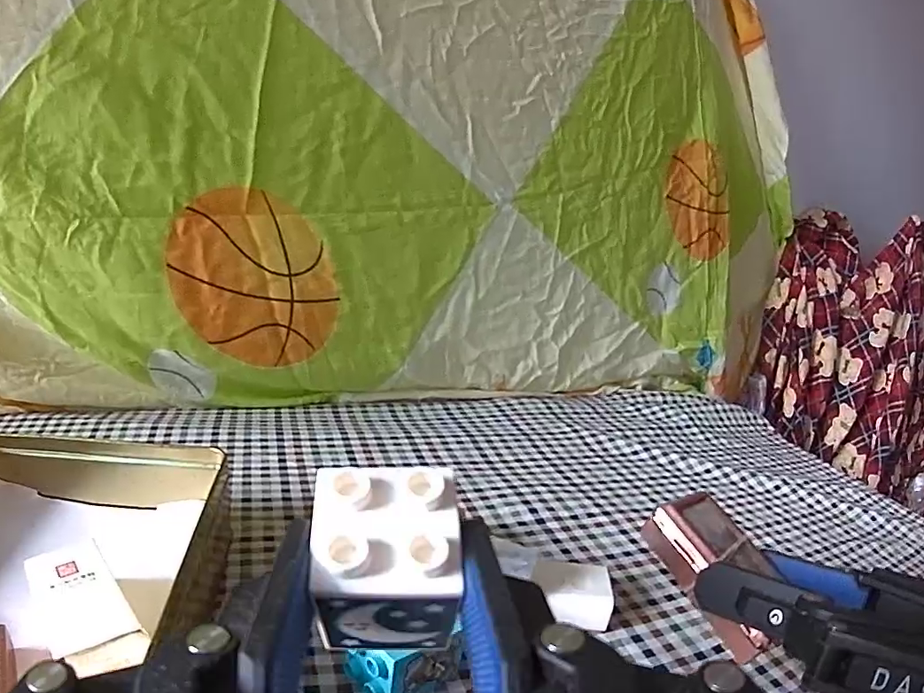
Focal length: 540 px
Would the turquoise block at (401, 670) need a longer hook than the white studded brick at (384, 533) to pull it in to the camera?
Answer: yes
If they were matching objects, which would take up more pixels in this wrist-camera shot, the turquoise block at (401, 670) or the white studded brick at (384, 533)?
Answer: the white studded brick
